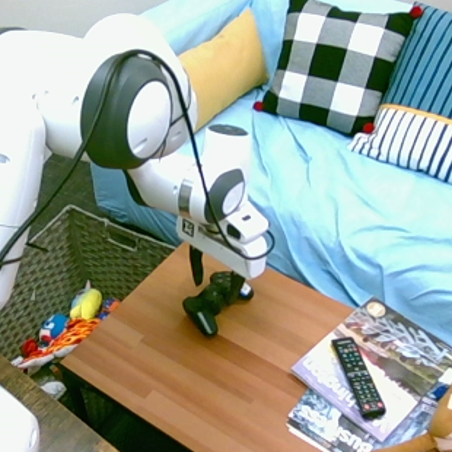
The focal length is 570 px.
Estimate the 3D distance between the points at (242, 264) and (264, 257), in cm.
4.0
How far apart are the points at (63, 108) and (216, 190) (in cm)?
40.3
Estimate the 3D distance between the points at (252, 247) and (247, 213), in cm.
6.1
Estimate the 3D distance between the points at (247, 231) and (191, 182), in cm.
14.9
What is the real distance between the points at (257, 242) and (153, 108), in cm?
52.9
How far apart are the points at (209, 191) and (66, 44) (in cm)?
39.1
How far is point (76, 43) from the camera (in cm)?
51.1
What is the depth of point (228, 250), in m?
1.031
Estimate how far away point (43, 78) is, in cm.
49.7
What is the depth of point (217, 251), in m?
1.054
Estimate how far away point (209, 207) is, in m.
0.872
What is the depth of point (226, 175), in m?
0.876
